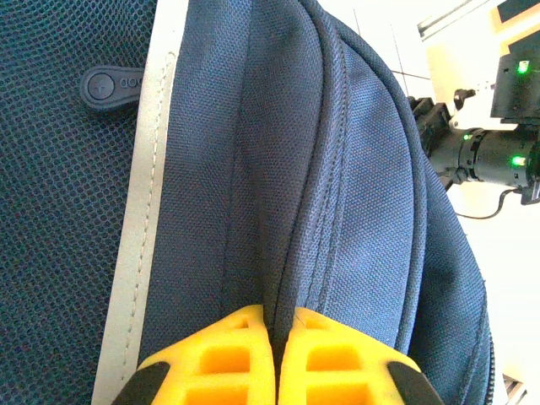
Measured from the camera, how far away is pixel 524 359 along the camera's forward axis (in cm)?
62.0

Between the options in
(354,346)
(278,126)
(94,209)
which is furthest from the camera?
(94,209)

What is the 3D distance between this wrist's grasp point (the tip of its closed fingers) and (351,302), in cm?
2.4

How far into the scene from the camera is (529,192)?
12.54 inches

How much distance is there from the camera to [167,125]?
0.379 feet

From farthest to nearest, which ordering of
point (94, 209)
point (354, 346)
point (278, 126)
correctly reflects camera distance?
point (94, 209)
point (278, 126)
point (354, 346)

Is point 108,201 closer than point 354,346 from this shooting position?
No

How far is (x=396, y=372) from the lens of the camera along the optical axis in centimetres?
6.0

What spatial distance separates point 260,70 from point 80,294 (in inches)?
3.85

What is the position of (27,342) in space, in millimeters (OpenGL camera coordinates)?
(-79, -45, -108)

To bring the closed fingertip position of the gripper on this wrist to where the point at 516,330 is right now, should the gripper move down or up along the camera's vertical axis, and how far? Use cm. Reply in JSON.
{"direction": "down", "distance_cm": 20.3}

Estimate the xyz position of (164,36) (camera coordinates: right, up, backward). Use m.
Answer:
(-0.039, 0.062, -0.123)

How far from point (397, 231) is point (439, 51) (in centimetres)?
73.3

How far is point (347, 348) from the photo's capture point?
70 mm

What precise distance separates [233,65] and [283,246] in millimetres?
69

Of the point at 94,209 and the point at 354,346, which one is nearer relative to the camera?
the point at 354,346

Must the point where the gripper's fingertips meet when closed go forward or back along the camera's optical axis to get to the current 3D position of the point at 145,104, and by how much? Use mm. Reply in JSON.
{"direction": "forward", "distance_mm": 23}

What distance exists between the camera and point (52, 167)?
12.3 cm

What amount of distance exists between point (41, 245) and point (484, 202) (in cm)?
72.9

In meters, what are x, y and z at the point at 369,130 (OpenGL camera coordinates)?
(0.032, 0.024, -0.107)

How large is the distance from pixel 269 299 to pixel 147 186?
0.058 metres

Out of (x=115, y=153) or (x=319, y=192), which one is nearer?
(x=319, y=192)

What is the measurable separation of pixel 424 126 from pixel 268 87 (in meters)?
0.329

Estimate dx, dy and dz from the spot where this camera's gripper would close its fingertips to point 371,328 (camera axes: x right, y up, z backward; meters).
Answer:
(0.030, -0.004, -0.009)

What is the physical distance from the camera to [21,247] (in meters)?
0.116

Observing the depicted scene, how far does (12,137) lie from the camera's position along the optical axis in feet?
0.401

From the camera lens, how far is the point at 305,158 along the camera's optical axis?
9.0 centimetres
